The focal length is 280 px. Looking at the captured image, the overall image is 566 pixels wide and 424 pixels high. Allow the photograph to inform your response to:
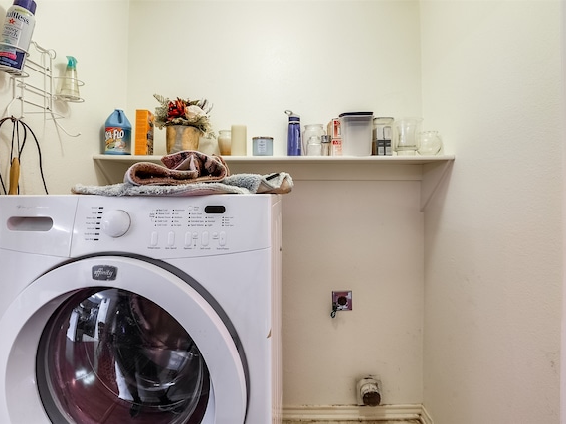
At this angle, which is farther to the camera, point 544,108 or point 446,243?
point 446,243

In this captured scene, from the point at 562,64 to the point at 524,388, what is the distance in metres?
0.81

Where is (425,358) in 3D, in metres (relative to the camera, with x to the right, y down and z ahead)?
(0.68, 0.70, 1.33)

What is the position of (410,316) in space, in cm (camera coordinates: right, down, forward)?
(62, 51, 136)

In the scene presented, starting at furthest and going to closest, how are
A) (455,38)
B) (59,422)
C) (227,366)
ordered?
1. (455,38)
2. (59,422)
3. (227,366)

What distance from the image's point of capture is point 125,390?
2.43 feet

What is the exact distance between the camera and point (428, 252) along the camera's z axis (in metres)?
1.31

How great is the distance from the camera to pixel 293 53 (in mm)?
1388

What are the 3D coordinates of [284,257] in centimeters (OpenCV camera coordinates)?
(1, 22, 138)

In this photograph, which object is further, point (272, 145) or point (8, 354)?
point (272, 145)

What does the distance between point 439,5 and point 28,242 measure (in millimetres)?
1651

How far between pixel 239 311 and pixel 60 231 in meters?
0.45

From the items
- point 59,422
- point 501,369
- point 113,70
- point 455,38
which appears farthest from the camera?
point 113,70

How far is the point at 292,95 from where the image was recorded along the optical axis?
1.38 m

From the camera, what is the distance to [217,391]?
1.93ft

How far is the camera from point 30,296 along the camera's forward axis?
628 millimetres

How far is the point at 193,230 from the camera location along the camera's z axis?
63cm

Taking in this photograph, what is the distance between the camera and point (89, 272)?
610mm

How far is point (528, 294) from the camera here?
73 cm

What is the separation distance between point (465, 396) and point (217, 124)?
4.99ft

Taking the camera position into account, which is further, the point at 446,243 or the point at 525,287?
the point at 446,243

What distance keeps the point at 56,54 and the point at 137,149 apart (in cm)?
40

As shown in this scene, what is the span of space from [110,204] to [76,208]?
8 cm
